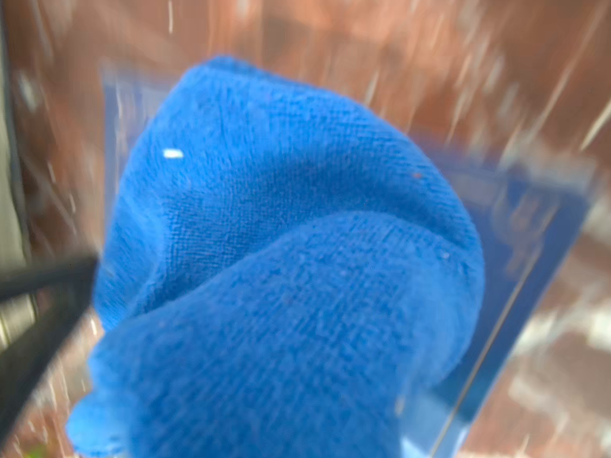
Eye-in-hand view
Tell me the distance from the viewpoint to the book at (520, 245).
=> 8 centimetres, roughly.
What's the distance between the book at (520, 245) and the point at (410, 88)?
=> approx 6 centimetres
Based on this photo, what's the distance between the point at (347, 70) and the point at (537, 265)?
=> About 8 centimetres apart.
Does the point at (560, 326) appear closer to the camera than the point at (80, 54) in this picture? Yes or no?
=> yes
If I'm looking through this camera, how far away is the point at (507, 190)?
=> I'd say 8 centimetres.
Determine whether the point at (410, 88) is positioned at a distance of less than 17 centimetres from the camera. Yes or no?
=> yes
